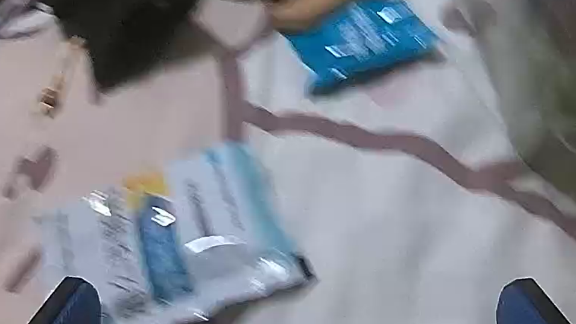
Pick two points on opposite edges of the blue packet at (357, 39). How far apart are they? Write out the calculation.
Actual size ~ 5.9 cm
Edge pixels: (300, 61), (418, 17)
Size in the image = sqrt((418 - 300)**2 + (61 - 17)**2) = 126 px
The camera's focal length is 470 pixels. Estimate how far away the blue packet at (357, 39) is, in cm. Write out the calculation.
Depth = focal length * actual size / size in the image = 470 * 5.9 / 126 = 22.0 cm
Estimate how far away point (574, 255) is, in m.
0.139
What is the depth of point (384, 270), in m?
0.148
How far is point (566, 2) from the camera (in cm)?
11.0
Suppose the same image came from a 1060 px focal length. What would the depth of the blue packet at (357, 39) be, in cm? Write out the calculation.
Depth = focal length * actual size / size in the image = 1060 * 5.9 / 126 = 49.6 cm
